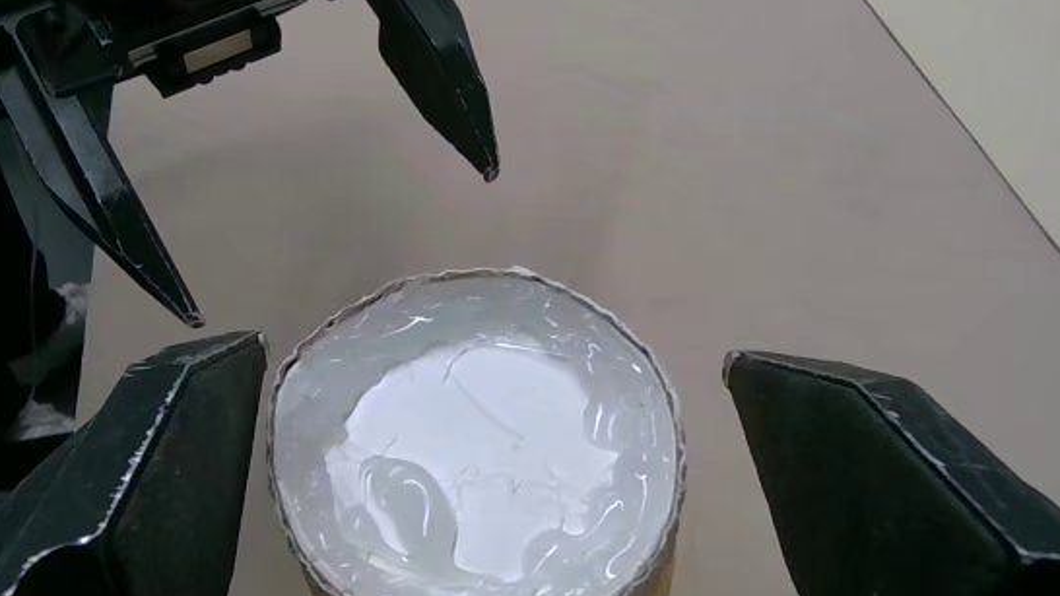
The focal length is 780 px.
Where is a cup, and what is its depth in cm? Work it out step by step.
Pixel: (478, 459)
Opposite edges: (270, 479), (684, 479)
Apparent span = 684 − 270 = 414 px
Actual span ≈ 5.9 cm
Distance = focal length × actual span / apparent span = 780 × 5.9 / 414 = 11.1 cm
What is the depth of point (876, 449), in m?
0.07
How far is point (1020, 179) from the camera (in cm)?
32.0
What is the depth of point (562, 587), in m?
0.10
